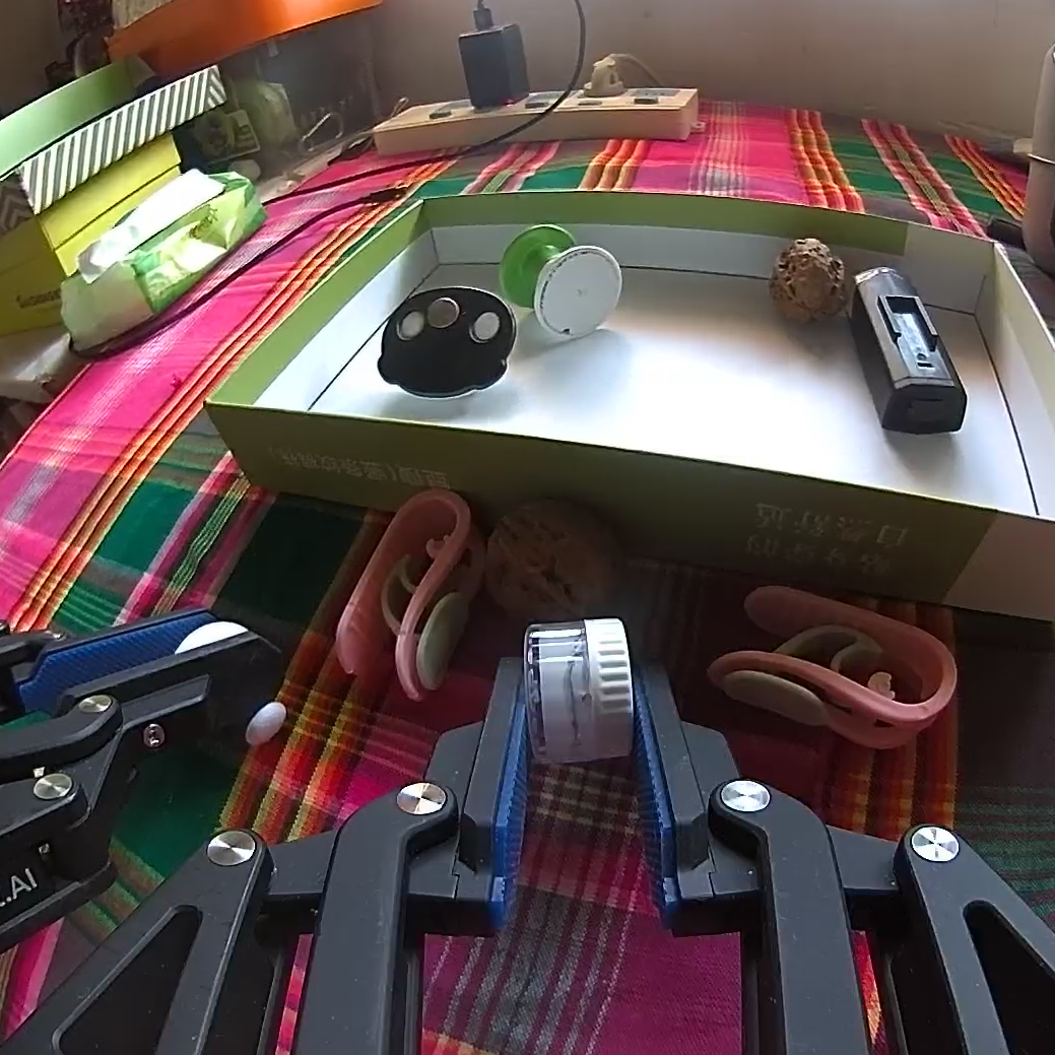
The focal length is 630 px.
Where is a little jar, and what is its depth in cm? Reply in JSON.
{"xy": [575, 690], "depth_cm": 10.6}
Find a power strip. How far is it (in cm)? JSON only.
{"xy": [629, 118], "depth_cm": 36.8}
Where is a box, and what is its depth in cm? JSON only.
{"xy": [679, 501], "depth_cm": 12.8}
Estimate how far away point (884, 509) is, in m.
0.112
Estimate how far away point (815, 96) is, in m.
0.431
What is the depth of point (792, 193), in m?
0.292
